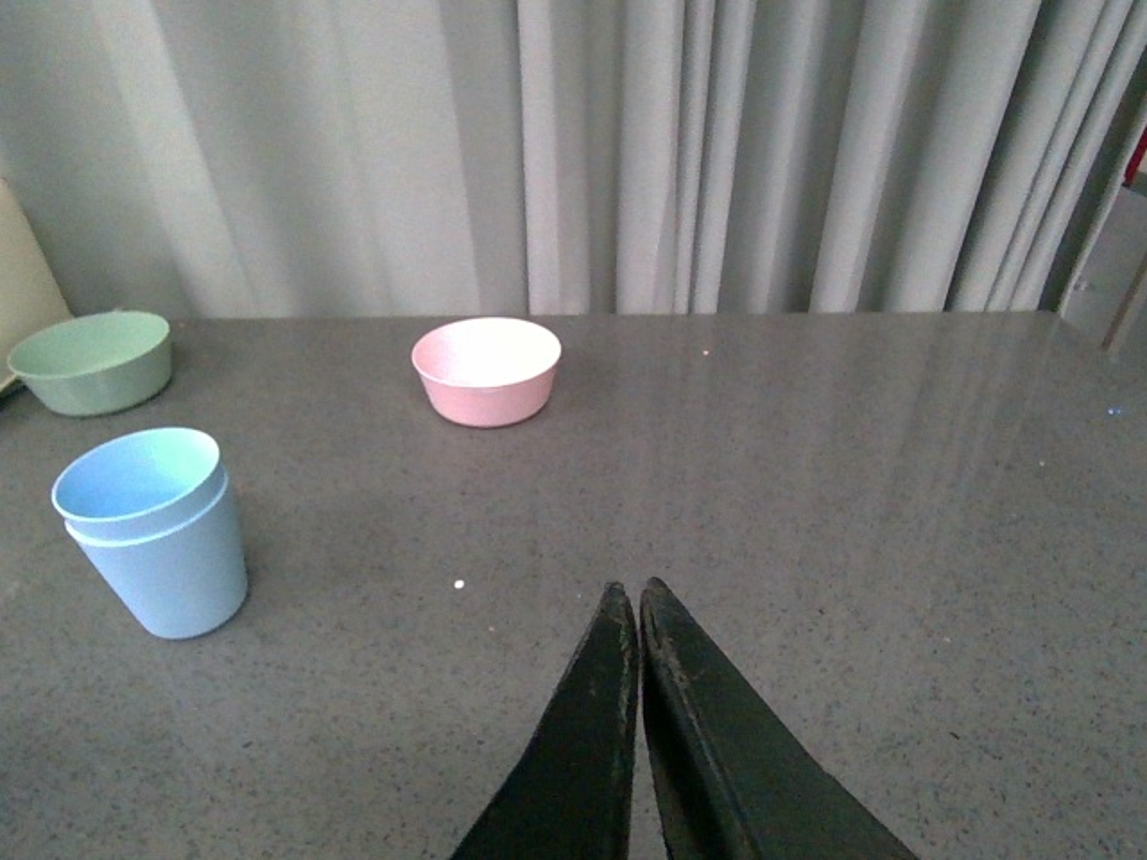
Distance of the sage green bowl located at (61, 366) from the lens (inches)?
About 24.4 inches from the camera.
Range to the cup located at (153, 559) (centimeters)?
It's about 34.3 centimeters away.
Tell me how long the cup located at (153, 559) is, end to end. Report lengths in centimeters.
close to 11.3 centimeters
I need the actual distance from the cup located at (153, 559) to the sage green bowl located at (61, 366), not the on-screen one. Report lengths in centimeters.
About 39.1 centimeters apart.
